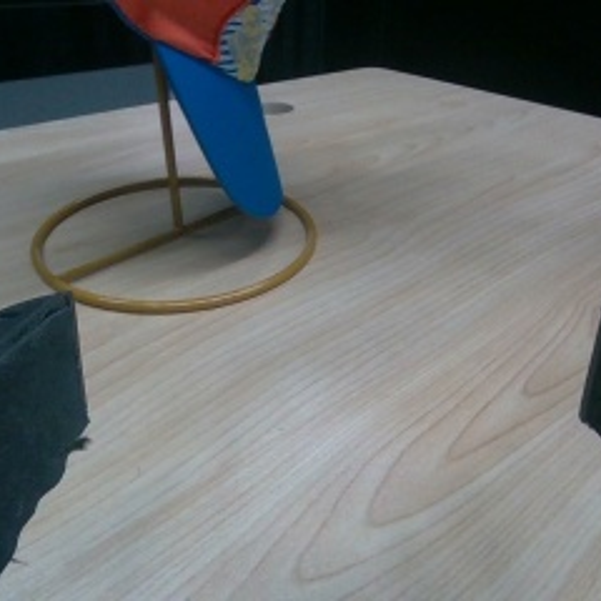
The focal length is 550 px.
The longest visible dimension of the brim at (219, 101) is 3 in.
